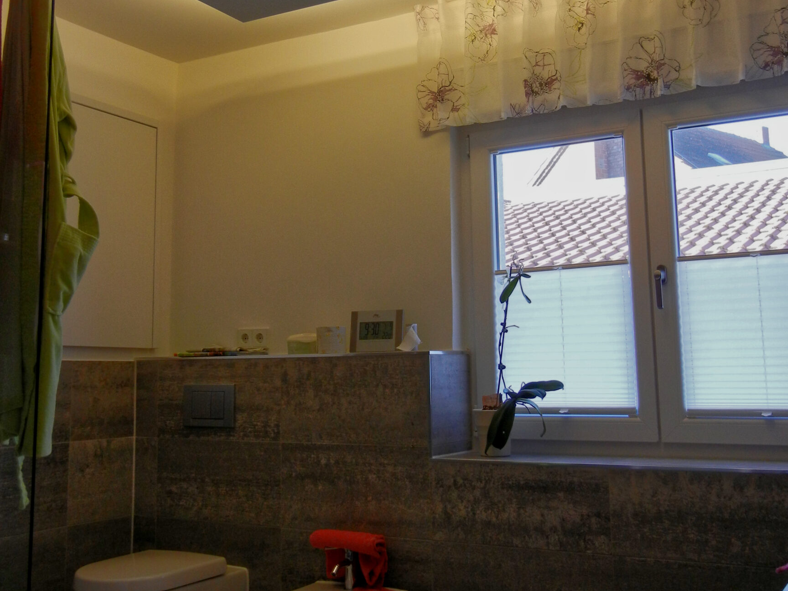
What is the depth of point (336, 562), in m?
3.311
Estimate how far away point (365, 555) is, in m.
3.311
